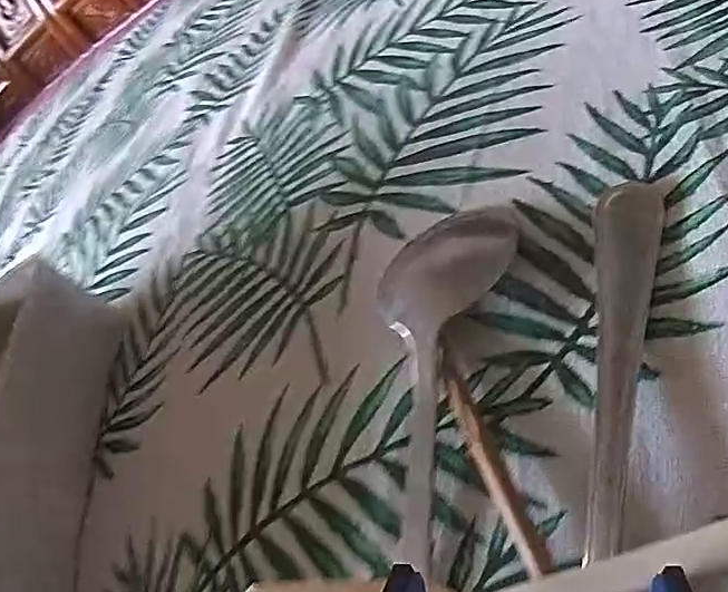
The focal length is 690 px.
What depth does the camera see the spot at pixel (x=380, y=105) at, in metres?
0.279 metres.
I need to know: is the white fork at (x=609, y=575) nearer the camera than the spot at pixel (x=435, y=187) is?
Yes.
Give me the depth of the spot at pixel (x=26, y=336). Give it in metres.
0.257 metres.
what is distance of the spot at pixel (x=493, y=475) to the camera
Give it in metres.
0.155 metres.
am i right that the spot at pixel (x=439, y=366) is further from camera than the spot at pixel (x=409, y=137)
No.
